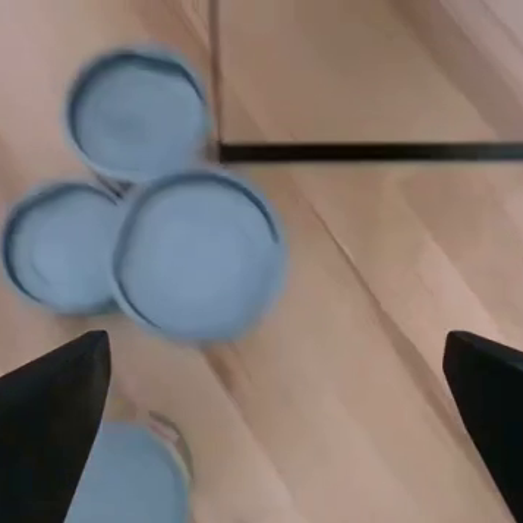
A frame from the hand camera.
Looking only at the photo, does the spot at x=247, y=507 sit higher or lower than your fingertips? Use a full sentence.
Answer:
In the photo, the spot at x=247, y=507 appears lower than the fingertips.
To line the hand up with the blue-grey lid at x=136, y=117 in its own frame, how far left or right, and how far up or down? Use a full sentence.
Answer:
To center the blue-grey lid at x=136, y=117 on the tool axis, the gripper moves 0.057 m left and 0.044 m up.
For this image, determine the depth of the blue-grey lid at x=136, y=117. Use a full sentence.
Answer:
The camera depth at the blue-grey lid at x=136, y=117 is 0.214 m.
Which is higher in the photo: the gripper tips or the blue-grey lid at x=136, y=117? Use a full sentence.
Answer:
In the photo, the blue-grey lid at x=136, y=117 appears higher than the gripper tips.
